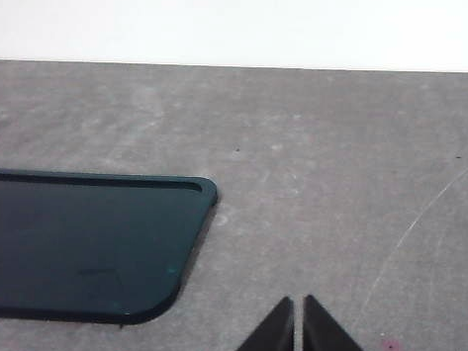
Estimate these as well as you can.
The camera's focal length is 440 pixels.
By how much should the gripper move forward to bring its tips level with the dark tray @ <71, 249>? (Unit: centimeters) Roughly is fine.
About 18 centimetres.
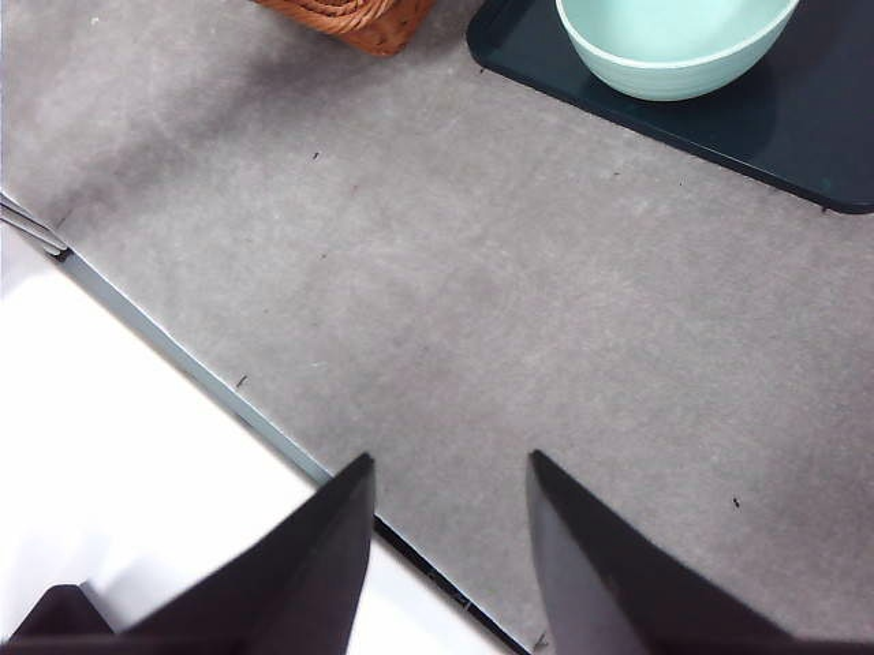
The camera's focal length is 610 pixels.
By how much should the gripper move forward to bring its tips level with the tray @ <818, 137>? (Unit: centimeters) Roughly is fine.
About 22 centimetres.
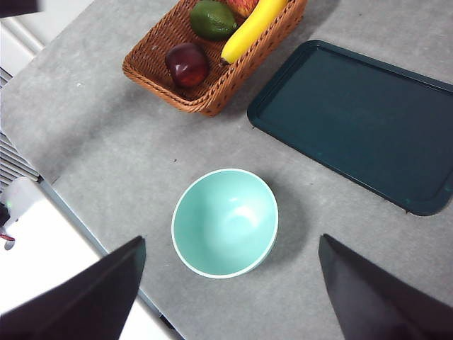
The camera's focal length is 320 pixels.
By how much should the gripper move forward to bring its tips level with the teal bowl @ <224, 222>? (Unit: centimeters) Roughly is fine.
About 23 centimetres.
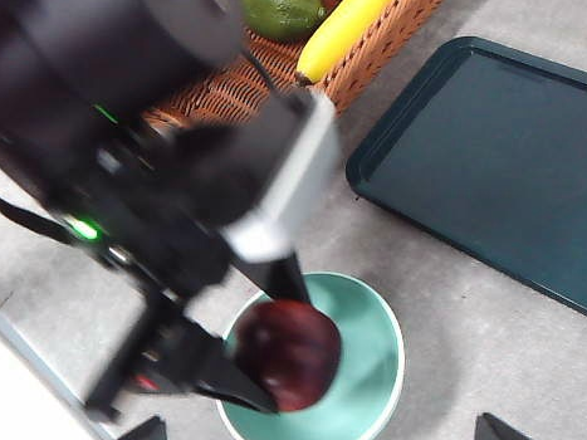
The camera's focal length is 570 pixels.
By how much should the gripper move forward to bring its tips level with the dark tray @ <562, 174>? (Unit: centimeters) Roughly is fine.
About 29 centimetres.
